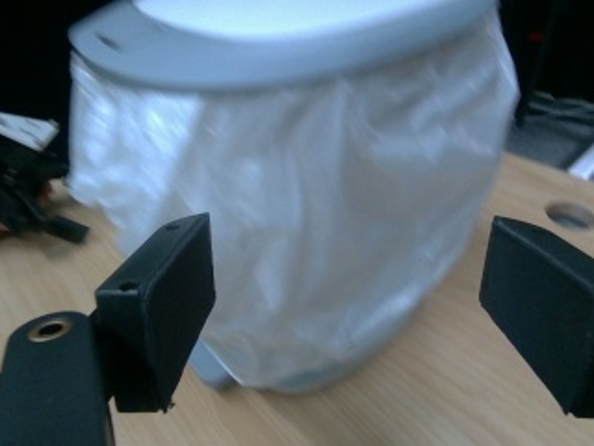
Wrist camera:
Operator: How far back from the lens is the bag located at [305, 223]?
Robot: 17.8 cm.
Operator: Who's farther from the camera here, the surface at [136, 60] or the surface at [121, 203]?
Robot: The surface at [121, 203].
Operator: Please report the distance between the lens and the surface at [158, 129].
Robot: 16.0 cm.
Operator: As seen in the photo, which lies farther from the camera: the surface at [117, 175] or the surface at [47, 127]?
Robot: The surface at [47, 127].
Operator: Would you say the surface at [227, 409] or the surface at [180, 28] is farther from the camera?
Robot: The surface at [227, 409].
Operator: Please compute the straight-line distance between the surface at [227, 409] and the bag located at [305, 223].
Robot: 19.0 cm.
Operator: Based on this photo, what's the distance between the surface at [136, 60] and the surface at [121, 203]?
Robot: 6.6 cm.
